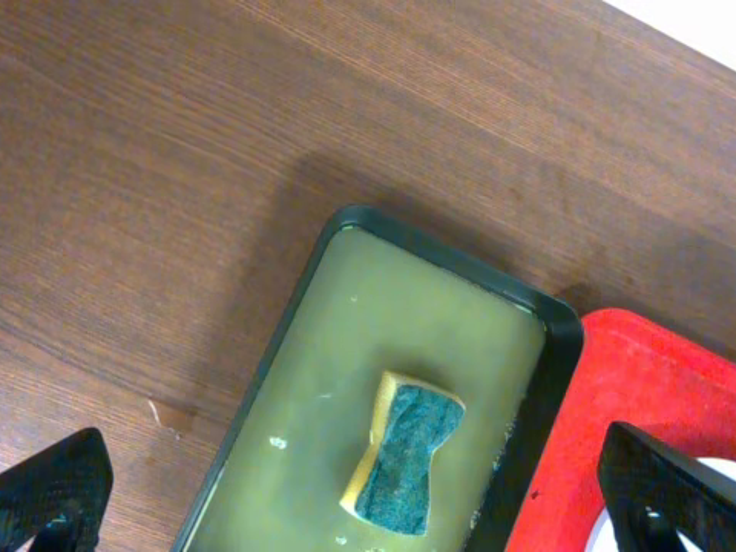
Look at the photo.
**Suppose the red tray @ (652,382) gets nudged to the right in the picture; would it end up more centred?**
no

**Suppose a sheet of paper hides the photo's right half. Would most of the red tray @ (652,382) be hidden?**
yes

